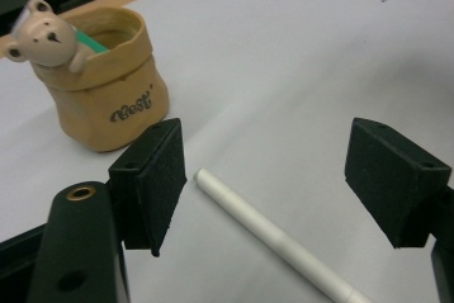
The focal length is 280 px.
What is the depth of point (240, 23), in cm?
34.2
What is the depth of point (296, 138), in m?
0.223
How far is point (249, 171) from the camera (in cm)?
20.4
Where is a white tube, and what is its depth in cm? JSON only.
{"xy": [330, 283], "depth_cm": 14.7}
